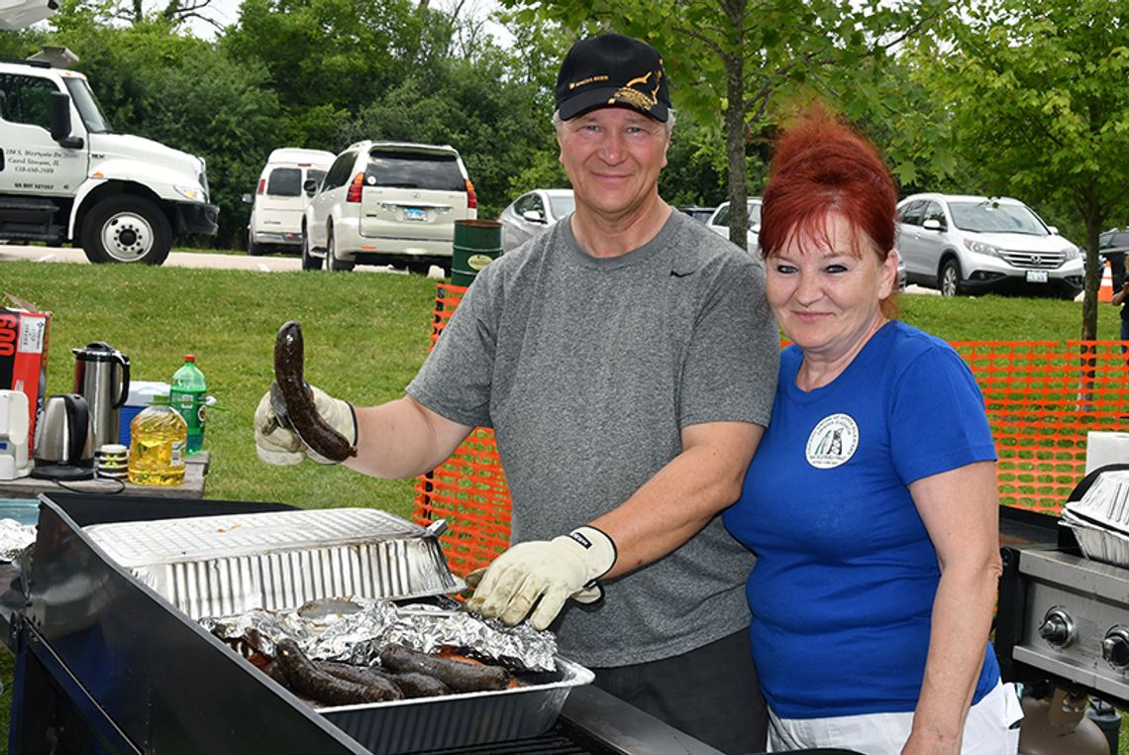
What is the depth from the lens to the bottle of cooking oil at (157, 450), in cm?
469.1
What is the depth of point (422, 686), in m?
2.06
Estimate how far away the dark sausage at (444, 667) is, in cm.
212.7
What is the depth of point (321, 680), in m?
2.02
